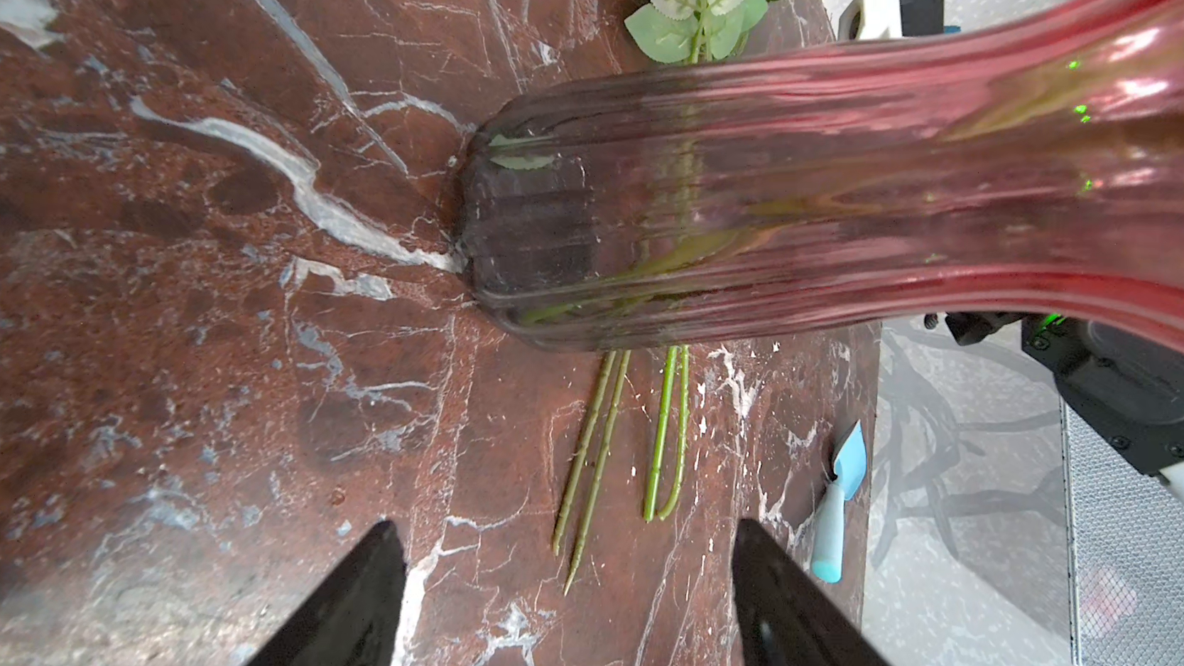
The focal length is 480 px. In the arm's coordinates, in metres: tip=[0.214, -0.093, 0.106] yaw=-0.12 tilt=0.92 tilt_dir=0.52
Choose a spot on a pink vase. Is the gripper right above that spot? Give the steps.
Pink vase: pixel (1020, 167)
Going straight down, the gripper lands at: (345, 441)
Gap right in the picture ≈ 0.050 m
Gap up in the picture ≈ 0.068 m
Picture right, in the arm's axes = (cos(yaw), sin(yaw)) = (cos(-0.12), sin(-0.12)) = (0.993, -0.120)
Picture up, in the arm's axes = (-sin(yaw), cos(yaw)) = (0.120, 0.993)
Move = gap right · picture right + gap up · picture up = 0.050 · (0.993, -0.120) + 0.068 · (0.120, 0.993) = (0.058, 0.062) m
Goal = tip + move = (0.214, -0.093) + (0.058, 0.062) = (0.272, -0.031) m
Distance to move = √(0.058² + 0.062²) = 0.085 m
Lined up (within 0.02 m)? 0.085 ≥ 0.02, so no
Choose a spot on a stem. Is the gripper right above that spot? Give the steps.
Stem: pixel (604, 374)
Going straight down, the gripper lands at: (345, 441)
Gap right in the picture ≈ 0.135 m
Gap up in the picture ≈ 0.005 m
Picture right, in the arm's axes = (cos(yaw), sin(yaw)) = (cos(-0.12), sin(-0.12)) = (0.993, -0.120)
Picture up, in the arm's axes = (-sin(yaw), cos(yaw)) = (0.120, 0.993)
Move = gap right · picture right + gap up · picture up = 0.135 · (0.993, -0.120) + 0.005 · (0.120, 0.993) = (0.135, -0.011) m
Goal = tip + move = (0.214, -0.093) + (0.135, -0.011) = (0.349, -0.104) m
Distance to move = √(0.135² + (-0.011)²) = 0.135 m
Lined up (within 0.02 m)? 0.135 ≥ 0.02, so no
